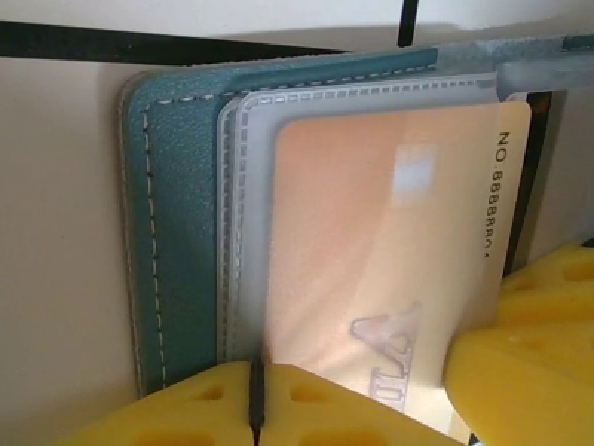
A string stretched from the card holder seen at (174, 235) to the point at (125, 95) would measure 2 cm.
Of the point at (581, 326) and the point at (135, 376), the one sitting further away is the point at (581, 326).
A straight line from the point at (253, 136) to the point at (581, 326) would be 7 cm long.
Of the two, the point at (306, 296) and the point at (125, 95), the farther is the point at (306, 296).
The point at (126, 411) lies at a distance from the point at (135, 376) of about 1 cm.
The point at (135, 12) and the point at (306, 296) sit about 5 cm from each other.
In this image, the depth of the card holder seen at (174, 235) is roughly 8 cm.
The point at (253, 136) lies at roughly 8 cm from the camera.
